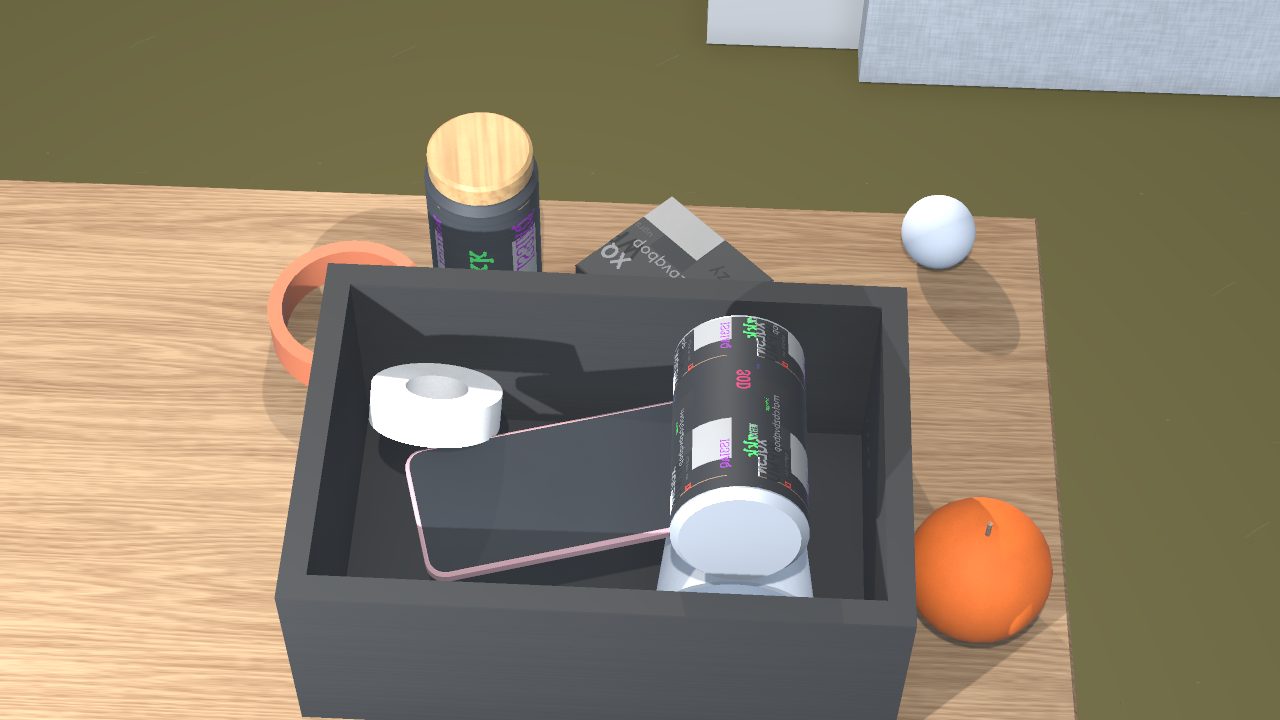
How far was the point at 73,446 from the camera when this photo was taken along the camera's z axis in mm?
1270

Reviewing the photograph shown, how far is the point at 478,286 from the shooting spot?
1.187 metres

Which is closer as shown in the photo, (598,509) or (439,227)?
(598,509)

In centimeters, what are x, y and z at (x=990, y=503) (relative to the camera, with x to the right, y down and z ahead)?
(17.9, 7.3, 117.9)

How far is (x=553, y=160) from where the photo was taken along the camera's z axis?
2628mm

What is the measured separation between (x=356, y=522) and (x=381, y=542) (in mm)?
19

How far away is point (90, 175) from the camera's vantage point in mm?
2607

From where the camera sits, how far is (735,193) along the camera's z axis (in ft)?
8.537

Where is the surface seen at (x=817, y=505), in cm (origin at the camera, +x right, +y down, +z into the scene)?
(9.6, 7.9, 124.9)

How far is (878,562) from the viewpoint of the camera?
113.9 cm

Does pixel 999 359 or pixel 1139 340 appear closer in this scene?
pixel 999 359

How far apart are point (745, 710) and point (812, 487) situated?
0.157m

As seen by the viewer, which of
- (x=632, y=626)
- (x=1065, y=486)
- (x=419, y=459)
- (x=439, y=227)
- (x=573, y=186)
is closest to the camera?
(x=632, y=626)

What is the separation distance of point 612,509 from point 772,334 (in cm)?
11.8

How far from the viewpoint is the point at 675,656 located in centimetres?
110.5

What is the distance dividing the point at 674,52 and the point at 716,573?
5.560 ft

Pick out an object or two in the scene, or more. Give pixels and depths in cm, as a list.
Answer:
- phone (544, 493): 114.8 cm
- can (739, 449): 107.9 cm

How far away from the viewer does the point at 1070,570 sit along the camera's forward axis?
7.598 ft
